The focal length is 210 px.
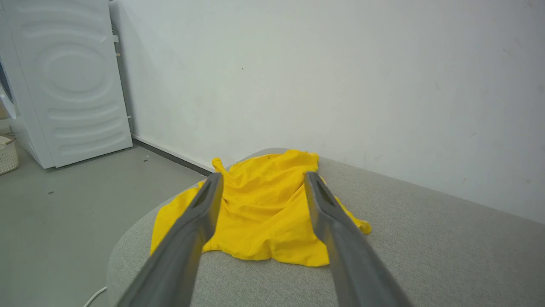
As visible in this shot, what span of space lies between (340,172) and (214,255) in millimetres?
323

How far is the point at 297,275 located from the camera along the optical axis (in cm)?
25.6

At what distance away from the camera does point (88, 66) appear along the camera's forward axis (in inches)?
41.76

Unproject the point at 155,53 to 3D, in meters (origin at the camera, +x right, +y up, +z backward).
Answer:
(-0.592, 0.490, -1.056)

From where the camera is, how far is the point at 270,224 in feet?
0.964

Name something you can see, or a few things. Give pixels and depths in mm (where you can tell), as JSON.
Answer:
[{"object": "white appliance", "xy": [64, 80], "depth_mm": 997}, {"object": "pale woven basket", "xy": [7, 155]}, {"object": "garment", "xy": [263, 208], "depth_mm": 320}]

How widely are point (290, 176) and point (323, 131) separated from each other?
382mm

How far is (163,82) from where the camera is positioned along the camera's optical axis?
1.097m

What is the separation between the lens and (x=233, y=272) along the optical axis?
0.264m

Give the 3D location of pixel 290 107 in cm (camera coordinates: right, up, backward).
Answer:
(6.9, 15.2, -76.1)

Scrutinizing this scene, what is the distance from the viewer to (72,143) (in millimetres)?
1120

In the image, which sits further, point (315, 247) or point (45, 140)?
point (45, 140)

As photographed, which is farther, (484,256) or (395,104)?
(395,104)

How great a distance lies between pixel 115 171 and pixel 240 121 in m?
0.846

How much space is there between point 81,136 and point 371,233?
1489 mm

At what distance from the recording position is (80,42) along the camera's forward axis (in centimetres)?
99.8

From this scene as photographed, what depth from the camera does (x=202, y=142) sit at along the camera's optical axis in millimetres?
1093

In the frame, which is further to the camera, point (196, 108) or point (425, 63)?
point (196, 108)
